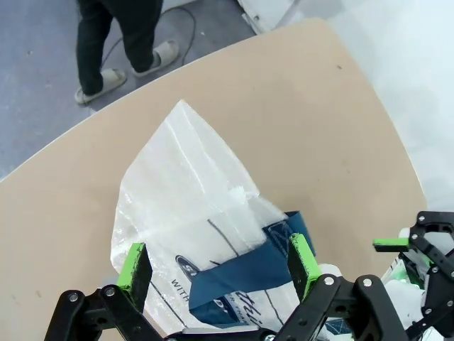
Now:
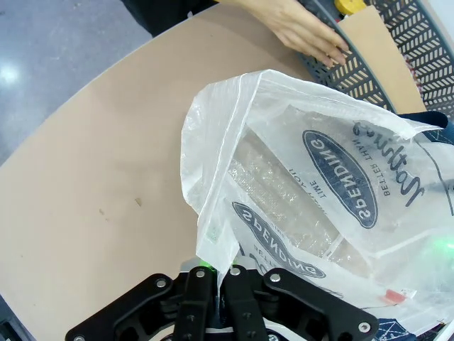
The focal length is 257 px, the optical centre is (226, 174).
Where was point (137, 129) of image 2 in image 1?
[32, 236]
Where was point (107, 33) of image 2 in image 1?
[53, 87]
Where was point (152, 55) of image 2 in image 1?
[42, 165]
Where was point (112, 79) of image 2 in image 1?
[12, 186]
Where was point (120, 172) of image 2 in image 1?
[23, 270]
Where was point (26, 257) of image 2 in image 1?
out of view
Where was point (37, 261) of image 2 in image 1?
out of view
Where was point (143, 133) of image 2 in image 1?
[37, 240]
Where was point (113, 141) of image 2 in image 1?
[15, 243]
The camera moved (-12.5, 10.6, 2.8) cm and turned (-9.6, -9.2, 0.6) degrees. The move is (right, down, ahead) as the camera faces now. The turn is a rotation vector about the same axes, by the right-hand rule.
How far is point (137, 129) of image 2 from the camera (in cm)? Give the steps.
Same point in image 1: (32, 236)
Lens distortion: too large to triangulate
Depth ≈ 34.5 cm
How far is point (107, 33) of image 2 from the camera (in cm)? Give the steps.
Same point in image 1: (53, 87)
Lens distortion: too large to triangulate
Depth ≈ 118.0 cm
